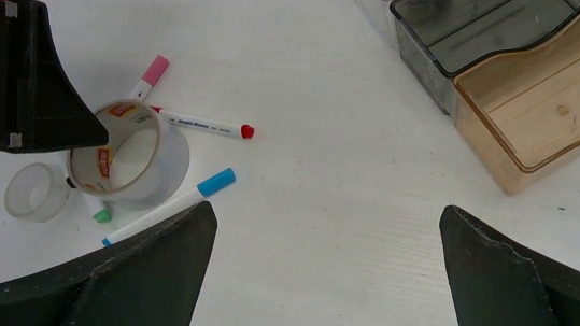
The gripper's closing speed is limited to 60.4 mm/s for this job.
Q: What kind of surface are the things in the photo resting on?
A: They are resting on a plain, whitish flat surface.
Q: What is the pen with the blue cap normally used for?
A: It is normally used for writing or drawing.
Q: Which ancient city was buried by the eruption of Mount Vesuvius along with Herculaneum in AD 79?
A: Pompeii
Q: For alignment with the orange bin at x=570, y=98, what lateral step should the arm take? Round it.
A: 18 cm to the right
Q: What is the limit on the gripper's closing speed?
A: The gripper's closing speed is limited to 60.4 mm/s.
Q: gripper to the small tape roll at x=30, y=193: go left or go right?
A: left
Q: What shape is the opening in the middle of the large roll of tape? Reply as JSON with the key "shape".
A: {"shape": "round"}
